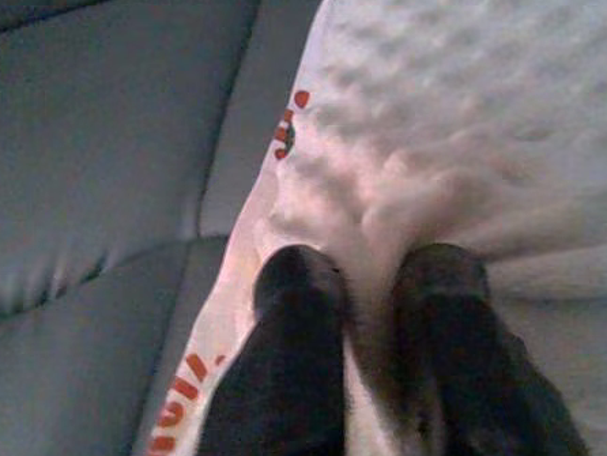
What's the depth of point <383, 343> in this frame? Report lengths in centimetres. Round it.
9 cm
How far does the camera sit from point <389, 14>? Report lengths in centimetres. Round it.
17 cm
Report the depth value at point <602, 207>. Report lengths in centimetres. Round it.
10 cm
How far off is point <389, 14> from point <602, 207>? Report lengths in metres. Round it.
0.10 m
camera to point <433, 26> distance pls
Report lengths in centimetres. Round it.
16 cm
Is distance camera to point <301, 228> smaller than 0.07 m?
no
